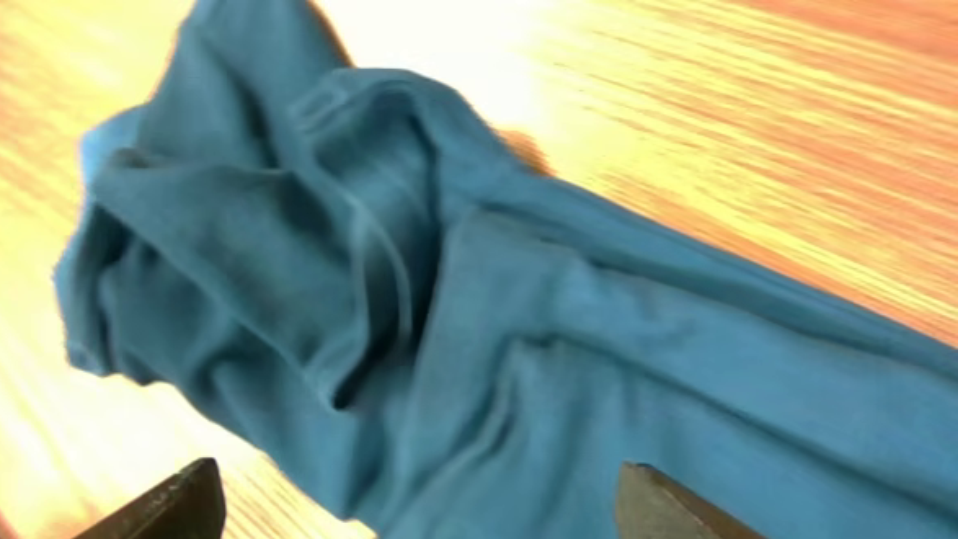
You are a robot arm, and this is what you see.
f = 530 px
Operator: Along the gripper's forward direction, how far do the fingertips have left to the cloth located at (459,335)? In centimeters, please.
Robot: approximately 10.2 cm
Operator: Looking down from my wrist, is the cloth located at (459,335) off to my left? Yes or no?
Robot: no
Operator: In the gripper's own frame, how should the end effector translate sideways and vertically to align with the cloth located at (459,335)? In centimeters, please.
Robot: 1.0 cm to the right, then 2.6 cm down
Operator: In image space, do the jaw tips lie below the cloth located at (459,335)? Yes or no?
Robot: yes
